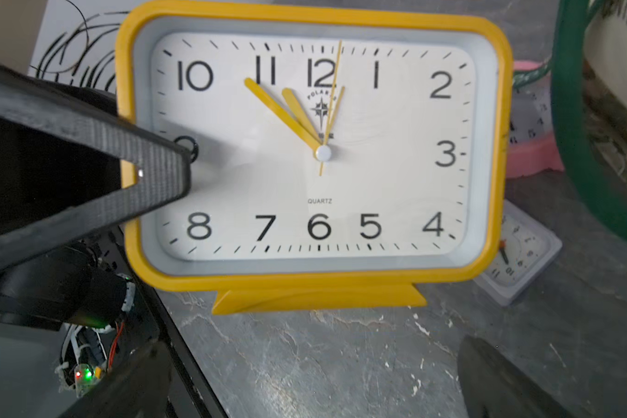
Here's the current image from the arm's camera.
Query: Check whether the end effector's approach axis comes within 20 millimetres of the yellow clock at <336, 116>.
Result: No.
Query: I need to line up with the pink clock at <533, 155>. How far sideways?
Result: 0.189 metres right.
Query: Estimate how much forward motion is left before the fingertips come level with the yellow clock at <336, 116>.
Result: 0.065 metres.
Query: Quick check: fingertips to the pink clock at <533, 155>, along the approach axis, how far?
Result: 0.188 metres.
